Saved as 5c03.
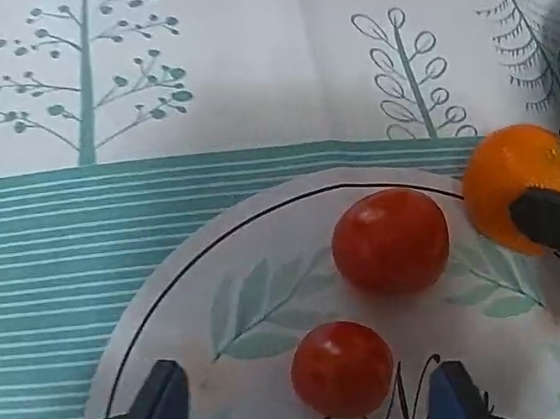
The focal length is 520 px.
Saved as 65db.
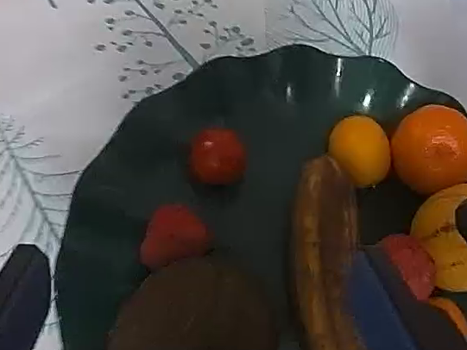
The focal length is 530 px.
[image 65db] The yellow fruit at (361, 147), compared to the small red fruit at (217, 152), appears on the right side in the image.
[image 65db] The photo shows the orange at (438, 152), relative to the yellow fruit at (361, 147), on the right.
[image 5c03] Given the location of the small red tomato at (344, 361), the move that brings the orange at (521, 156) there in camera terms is 5.9cm to the left, 5.9cm down and 2.1cm back.
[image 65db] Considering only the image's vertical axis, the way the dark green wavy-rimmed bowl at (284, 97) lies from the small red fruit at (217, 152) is up.
